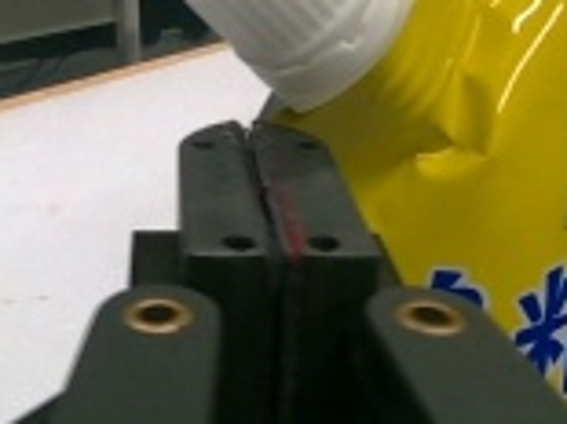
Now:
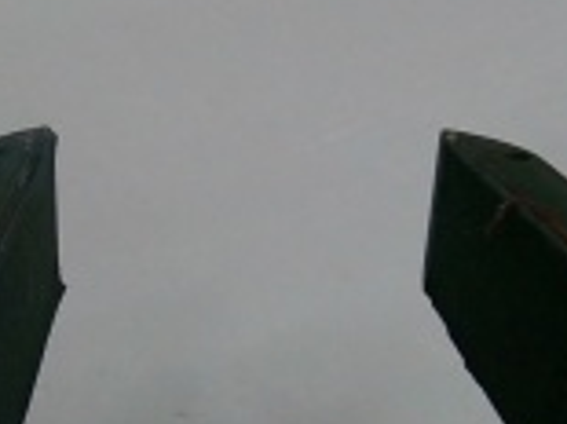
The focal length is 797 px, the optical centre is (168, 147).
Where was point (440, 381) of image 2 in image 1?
out of view
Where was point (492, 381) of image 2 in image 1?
on the gripper
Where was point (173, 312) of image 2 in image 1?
out of view
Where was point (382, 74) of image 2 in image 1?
out of view
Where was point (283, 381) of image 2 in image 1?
out of view
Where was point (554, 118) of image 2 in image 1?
out of view
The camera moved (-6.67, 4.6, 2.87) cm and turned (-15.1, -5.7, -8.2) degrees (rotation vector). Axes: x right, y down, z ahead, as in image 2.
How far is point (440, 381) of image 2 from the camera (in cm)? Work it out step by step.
Match in image 1: out of view, so can't triangulate
Depth by eye ≈ 17.8 cm
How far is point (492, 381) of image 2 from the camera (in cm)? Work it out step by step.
Match in image 1: it moves with the camera, so can't triangulate
Depth by eye ≈ 8.8 cm
